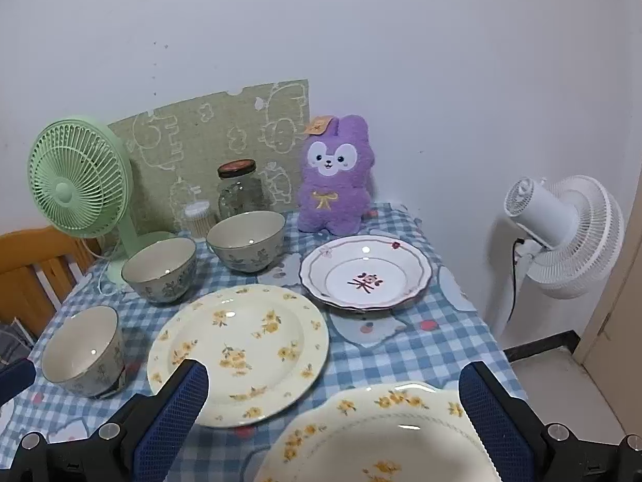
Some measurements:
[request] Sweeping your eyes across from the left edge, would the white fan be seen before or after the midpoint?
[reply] After
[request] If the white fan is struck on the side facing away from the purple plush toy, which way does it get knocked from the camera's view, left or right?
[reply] Left
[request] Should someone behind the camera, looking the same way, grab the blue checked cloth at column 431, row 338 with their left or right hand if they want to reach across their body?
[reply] Left
